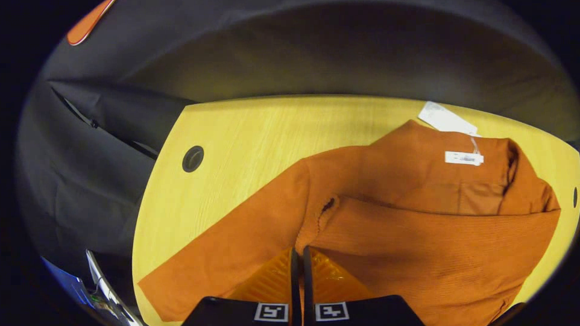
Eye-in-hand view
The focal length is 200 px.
between the light wooden table located at (252, 134) and the orange garment located at (433, 237) which is further from camera
Answer: light wooden table
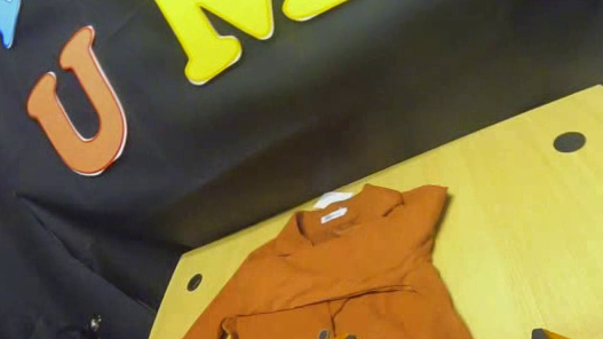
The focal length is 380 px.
between the spot at pixel (196, 34) and the spot at pixel (570, 195) which is further from camera
Answer: spot at pixel (196, 34)
